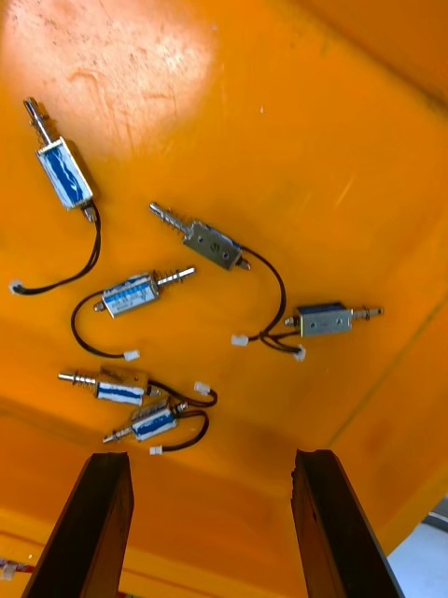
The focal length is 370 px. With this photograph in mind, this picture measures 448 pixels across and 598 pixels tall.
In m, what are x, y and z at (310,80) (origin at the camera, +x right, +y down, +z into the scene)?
(0.048, -0.105, 0.182)

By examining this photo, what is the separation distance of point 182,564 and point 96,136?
0.767ft

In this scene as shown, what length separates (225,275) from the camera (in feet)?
0.70

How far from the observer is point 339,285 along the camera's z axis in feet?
0.72

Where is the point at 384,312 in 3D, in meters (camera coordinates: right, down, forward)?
(0.104, 0.014, 0.226)

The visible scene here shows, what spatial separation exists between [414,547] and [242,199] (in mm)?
316

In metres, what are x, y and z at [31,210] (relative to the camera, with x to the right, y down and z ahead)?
(-0.098, -0.042, 0.195)

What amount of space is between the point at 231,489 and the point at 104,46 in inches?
11.12

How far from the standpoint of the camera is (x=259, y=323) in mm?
225

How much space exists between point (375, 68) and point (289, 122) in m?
0.05

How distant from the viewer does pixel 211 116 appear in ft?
0.61

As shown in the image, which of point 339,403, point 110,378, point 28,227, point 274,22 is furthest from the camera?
point 339,403

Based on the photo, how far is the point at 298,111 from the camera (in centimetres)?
18.6

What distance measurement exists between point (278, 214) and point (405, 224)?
0.07 metres

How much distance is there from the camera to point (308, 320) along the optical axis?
0.675 ft

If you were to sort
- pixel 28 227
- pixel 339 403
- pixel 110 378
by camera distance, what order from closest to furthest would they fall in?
pixel 28 227, pixel 110 378, pixel 339 403

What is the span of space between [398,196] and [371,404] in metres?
0.14

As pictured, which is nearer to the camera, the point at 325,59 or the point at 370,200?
the point at 325,59

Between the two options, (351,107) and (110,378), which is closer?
(351,107)

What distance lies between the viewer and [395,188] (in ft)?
0.66

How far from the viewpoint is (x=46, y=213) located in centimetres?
19.6

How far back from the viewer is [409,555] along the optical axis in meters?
0.30
